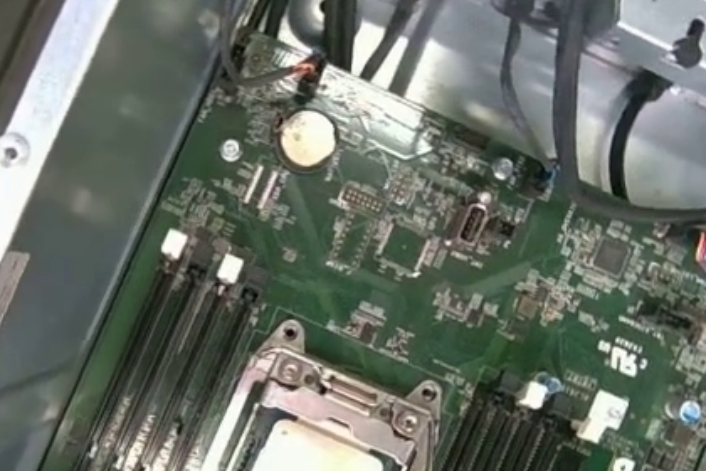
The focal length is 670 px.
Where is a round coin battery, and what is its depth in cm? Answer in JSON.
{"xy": [303, 137], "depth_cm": 23.8}
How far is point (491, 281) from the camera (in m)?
0.247
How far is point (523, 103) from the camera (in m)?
0.262
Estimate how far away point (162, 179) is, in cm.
23.7
